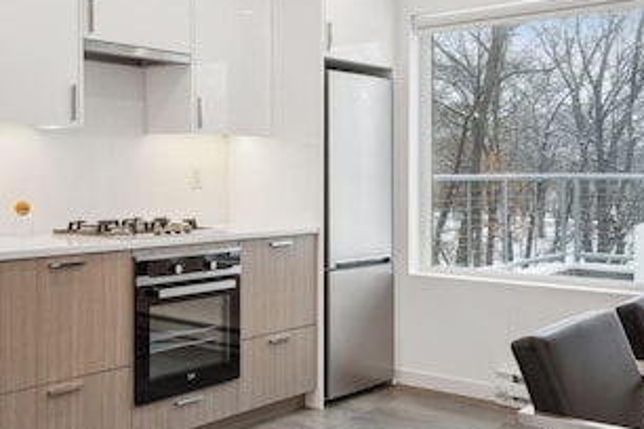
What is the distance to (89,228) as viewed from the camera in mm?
3656

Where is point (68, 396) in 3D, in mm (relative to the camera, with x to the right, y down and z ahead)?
(-954, 682, 3051)

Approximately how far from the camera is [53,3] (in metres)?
3.29

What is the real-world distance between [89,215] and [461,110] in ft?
7.03

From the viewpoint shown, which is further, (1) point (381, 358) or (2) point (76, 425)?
(1) point (381, 358)

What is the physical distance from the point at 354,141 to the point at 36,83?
1.74 m

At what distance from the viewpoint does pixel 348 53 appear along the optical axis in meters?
4.32

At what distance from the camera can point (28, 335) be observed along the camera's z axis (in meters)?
2.91

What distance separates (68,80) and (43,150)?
0.45 metres

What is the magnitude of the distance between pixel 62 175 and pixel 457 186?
218 centimetres

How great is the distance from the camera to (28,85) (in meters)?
3.23

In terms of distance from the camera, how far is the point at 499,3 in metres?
4.32

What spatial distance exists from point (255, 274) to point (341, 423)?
846mm

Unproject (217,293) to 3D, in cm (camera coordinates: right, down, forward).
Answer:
(-47, 35, 368)

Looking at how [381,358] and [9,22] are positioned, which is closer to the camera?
[9,22]

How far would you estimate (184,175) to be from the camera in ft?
14.3

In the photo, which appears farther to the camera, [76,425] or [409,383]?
[409,383]

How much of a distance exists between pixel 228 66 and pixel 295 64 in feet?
1.20

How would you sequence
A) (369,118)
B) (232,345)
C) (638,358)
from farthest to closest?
(369,118) → (232,345) → (638,358)

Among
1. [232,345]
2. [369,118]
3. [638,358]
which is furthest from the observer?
[369,118]

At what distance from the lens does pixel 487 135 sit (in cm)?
457

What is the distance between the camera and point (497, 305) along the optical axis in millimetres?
4362

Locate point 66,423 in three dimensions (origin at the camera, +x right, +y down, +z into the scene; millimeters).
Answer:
(-960, 783, 3048)
